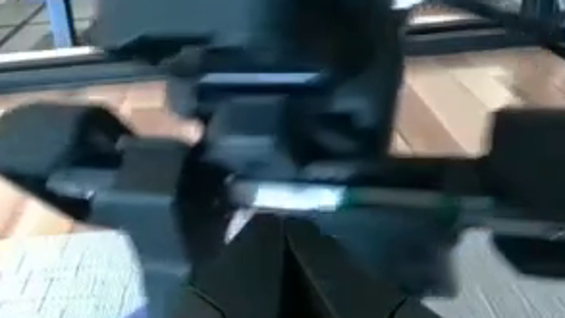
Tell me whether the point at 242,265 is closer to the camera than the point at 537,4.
Yes.

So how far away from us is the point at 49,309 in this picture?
35cm.

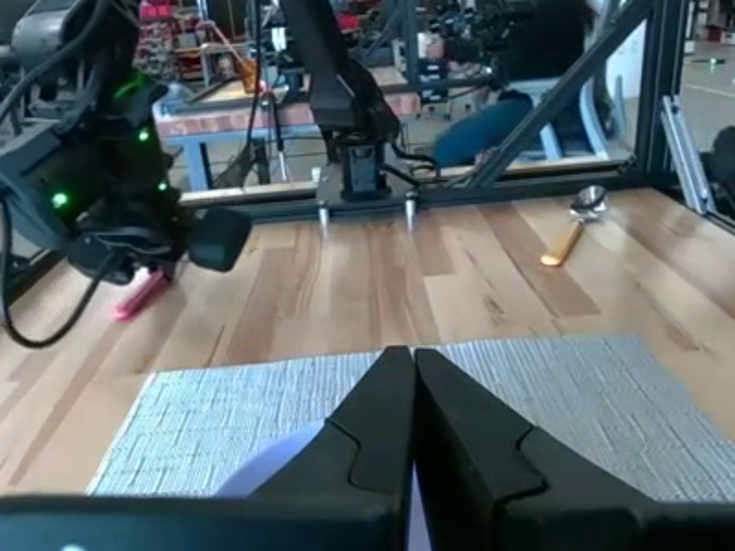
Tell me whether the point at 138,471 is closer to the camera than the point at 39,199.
Yes.

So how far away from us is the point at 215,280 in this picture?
56cm.

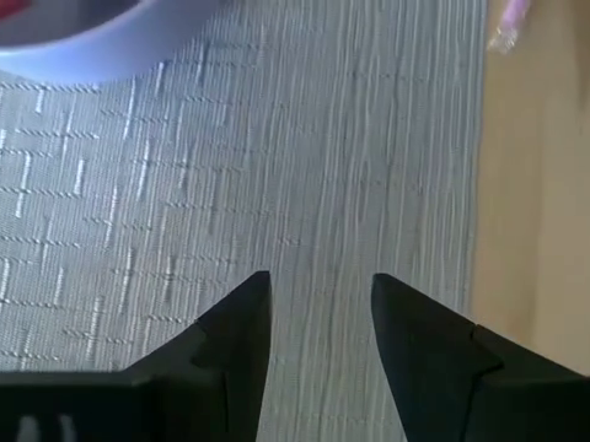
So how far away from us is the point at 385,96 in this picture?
20cm.

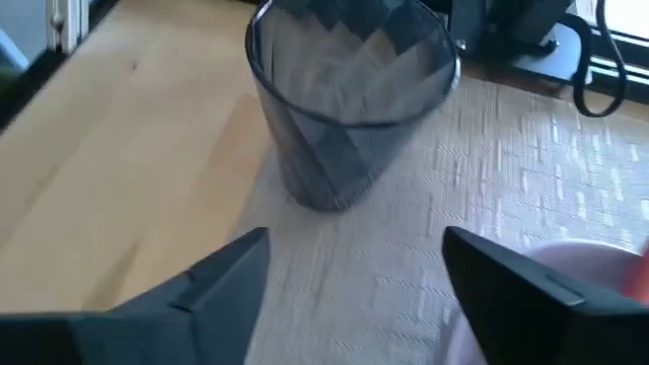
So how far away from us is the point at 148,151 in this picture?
24cm.

